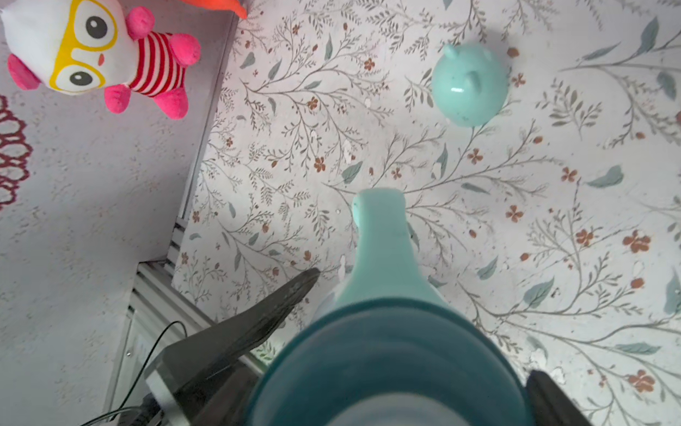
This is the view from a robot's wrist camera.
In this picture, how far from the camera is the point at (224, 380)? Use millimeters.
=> 197 mm, roughly.
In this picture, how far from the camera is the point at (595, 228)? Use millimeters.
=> 270 mm, roughly.
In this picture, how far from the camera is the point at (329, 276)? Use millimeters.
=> 438 mm, roughly.
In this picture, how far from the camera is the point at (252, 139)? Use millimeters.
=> 532 mm, roughly.
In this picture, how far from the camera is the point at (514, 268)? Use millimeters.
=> 309 mm, roughly.
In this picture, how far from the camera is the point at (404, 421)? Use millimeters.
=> 70 mm, roughly.
